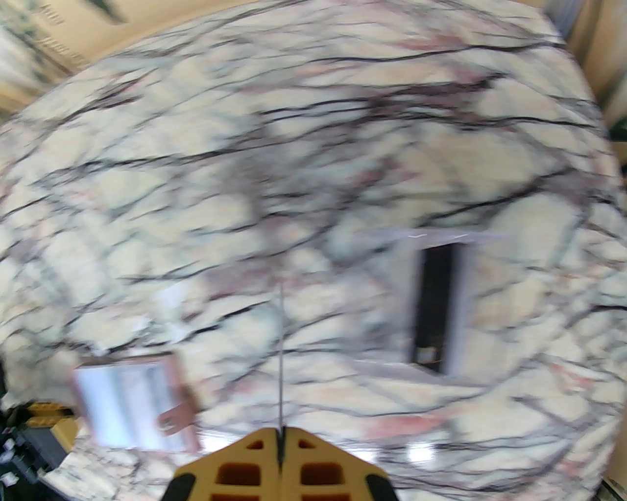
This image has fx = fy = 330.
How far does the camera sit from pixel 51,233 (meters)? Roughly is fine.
I'd say 0.37 meters.
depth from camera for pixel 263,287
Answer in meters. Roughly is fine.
Roughly 0.29 meters.
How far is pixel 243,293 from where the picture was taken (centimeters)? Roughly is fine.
Maybe 29 centimeters.
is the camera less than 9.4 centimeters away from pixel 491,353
No.
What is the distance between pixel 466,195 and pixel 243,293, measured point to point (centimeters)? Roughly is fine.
22 centimeters
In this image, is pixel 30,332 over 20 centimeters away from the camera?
Yes.
